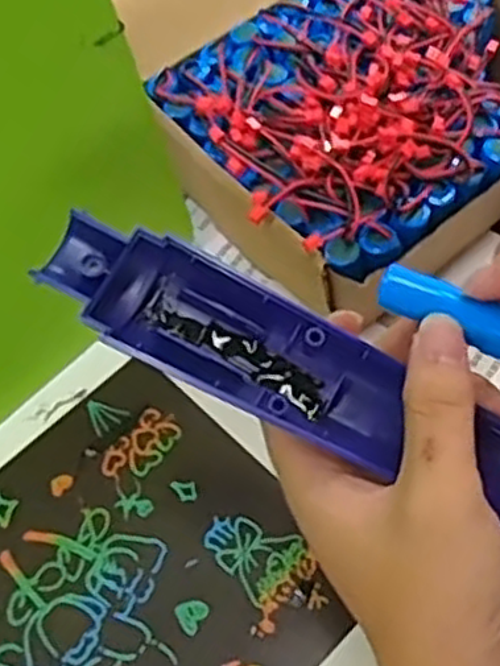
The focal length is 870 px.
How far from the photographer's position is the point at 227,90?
382 mm

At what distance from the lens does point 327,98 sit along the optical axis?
1.182 feet

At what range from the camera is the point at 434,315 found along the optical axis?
0.256 metres

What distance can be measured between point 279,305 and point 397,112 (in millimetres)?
120

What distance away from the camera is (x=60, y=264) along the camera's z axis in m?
0.280

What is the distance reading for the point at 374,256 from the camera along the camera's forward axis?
33.6 cm

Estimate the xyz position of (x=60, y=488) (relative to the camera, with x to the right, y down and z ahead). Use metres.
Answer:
(-0.073, 0.062, 0.354)

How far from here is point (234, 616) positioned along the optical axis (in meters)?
0.322

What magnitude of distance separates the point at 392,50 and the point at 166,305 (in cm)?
16.4

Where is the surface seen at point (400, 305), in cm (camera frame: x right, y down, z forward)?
(4.7, -0.9, 26.4)

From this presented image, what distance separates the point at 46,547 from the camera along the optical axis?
0.343 meters

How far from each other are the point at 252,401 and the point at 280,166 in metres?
0.125

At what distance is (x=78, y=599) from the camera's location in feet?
1.088

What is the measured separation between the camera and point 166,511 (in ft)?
1.133

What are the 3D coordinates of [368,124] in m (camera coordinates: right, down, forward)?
(0.048, -0.083, 0.344)
